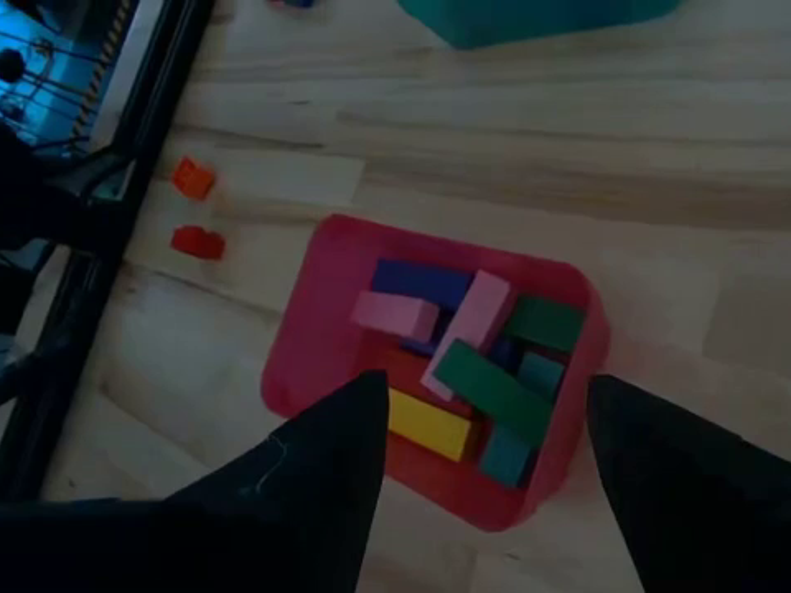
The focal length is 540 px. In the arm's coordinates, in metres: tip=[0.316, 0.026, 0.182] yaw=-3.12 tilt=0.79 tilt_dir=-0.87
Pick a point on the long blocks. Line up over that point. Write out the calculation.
Long blocks: at (468, 336)
Going straight down, the gripper lands at: (671, 409)
Gap right in the image ≈ -0.098 m
Gap up in the image ≈ 0.041 m
Image right, in the arm's axes = (cos(yaw), sin(yaw)) = (cos(-3.12), sin(-3.12)) = (-1.000, -0.022)
Image up, in the arm's axes = (-sin(yaw), cos(yaw)) = (0.022, -1.000)
Move = gap right × image right + gap up × image up = -0.098 × (-1.000, -0.022) + 0.041 × (0.022, -1.000) = (0.099, -0.039) m
New position = tip + move = (0.316, 0.026) + (0.099, -0.039) = (0.415, -0.013) m
Length of the move = √(0.099² + (-0.039)²) = 0.106 m
Already lined up (within 0.02 m)? 0.106 ≥ 0.02, so no
